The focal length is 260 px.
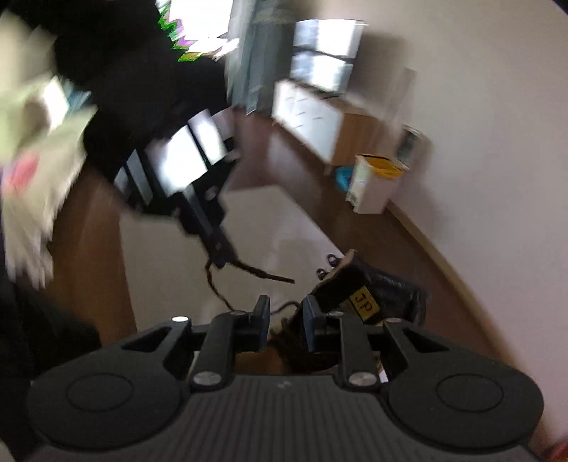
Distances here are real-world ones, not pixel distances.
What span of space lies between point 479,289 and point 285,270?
4.636 ft

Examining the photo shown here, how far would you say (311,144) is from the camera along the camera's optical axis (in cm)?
224.9

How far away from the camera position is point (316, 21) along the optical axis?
2.009 meters

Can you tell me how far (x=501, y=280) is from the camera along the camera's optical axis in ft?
3.480

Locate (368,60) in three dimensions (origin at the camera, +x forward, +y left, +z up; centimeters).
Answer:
(169.5, -65.8, 150.3)

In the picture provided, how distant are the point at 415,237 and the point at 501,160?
82.3 centimetres

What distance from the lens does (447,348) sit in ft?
0.170

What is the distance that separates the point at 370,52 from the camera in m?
1.642

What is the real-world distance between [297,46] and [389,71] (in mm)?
1529

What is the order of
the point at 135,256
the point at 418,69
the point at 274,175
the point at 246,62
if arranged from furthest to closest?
1. the point at 246,62
2. the point at 274,175
3. the point at 418,69
4. the point at 135,256

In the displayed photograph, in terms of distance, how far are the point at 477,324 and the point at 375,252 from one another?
2.510ft

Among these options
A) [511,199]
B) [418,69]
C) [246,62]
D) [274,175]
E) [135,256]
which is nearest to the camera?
[135,256]

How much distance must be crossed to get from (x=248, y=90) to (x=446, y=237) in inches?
118.55

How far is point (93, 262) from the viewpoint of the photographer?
104.5 cm

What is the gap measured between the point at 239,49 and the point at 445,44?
2.680 m

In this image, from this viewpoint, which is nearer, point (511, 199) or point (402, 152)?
point (511, 199)

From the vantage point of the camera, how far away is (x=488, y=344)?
1039mm

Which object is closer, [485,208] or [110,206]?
[485,208]

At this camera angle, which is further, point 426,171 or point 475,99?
point 426,171

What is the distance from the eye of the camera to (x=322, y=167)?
86.29 inches

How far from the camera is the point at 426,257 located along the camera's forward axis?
1.536 m

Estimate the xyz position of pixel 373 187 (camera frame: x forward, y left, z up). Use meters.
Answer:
(1.648, -0.569, 0.374)

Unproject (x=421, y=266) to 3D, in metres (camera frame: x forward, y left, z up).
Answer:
(1.459, -0.818, -0.139)
